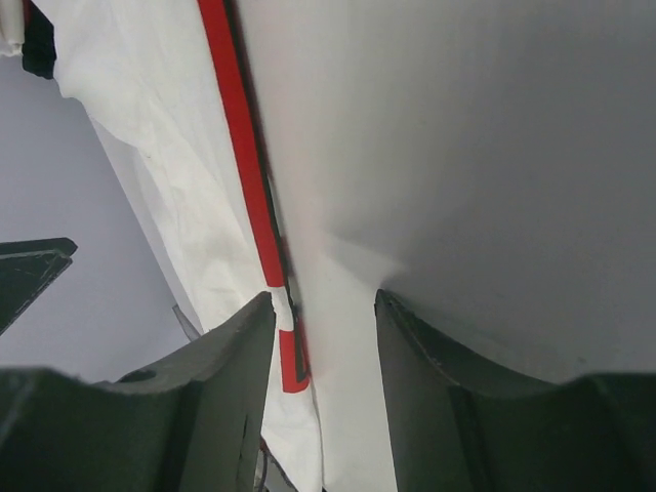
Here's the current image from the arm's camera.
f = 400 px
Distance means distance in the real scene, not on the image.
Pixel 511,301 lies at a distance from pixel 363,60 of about 70mm.
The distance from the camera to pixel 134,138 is 248mm.
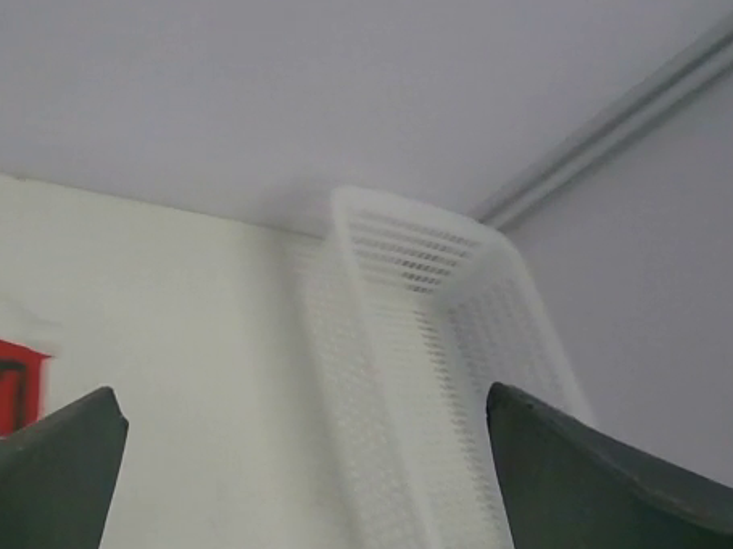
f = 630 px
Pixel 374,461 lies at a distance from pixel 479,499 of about 180mm.
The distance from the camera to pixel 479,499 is 583mm.
